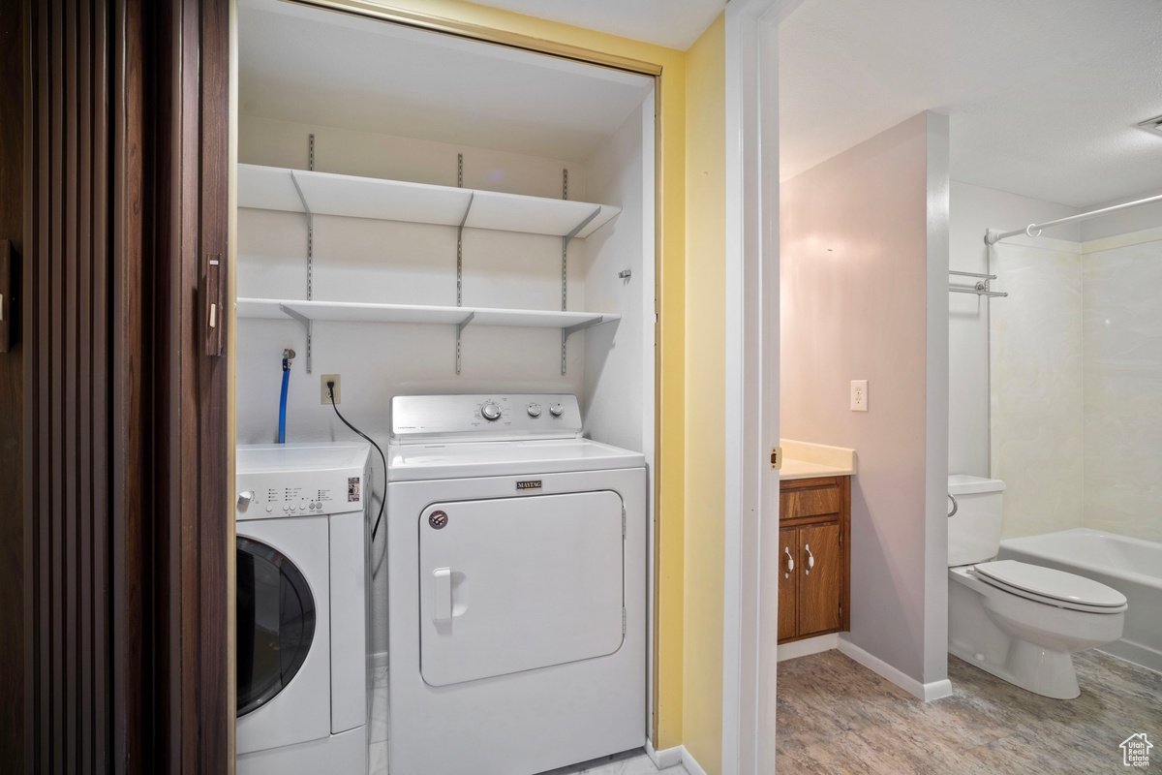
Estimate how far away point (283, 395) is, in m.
1.943
